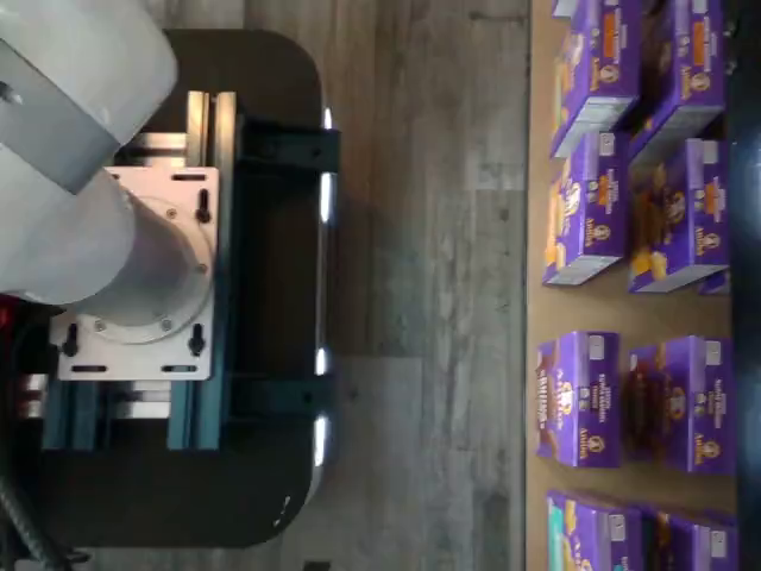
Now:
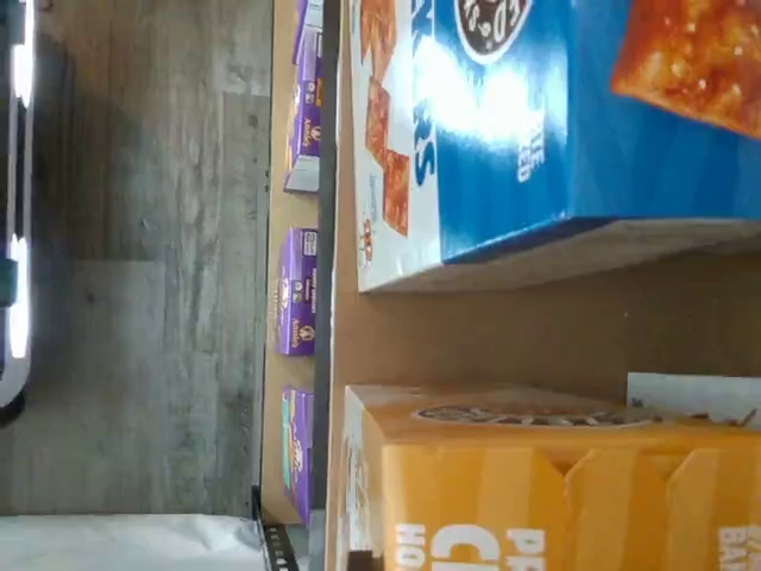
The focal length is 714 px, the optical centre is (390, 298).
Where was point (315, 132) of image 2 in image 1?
[598, 231]
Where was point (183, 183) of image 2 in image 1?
[438, 280]
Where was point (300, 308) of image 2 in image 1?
[587, 417]
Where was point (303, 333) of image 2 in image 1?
[591, 444]
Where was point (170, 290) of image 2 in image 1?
[426, 386]
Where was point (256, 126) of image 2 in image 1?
[507, 220]
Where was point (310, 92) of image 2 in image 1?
[592, 191]
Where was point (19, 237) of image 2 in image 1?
[321, 347]
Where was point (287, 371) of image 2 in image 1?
[553, 476]
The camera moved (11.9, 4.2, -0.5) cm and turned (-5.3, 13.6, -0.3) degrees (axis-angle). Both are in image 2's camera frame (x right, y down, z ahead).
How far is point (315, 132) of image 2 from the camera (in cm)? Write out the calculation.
Match in image 1: (598, 231)
Lens distortion: small
With the camera's turn undone = (598, 231) rotated by (5.3, -13.6, 0.3) degrees = (425, 168)
Disparity in x = 425 - 315 = 110 px
Pixels from centre = 425 - 390 = 35 px
Depth = (focal length * move right - pixels from centre * move ahead) / disparity = (714 * 11.9 - 35 * (-0.5)) / 110 = (8496.6 - (-17.5)) / 110 = 8514.1 / 110 = 77.4 cm
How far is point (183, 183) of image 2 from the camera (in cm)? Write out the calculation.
Match in image 1: (438, 280)
Lens distortion: small
With the camera's turn undone = (438, 280) rotated by (5.3, -13.6, 0.3) degrees = (267, 212)
Disparity in x = 267 - 183 = 84 px
Pixels from centre = 267 - 390 = -123 px
Depth = (focal length * move right - pixels from centre * move ahead) / disparity = (714 * 11.9 - (-123) * (-0.5)) / 84 = (8496.6 - 61.5) / 84 = 8435.1 / 84 = 100.4 cm
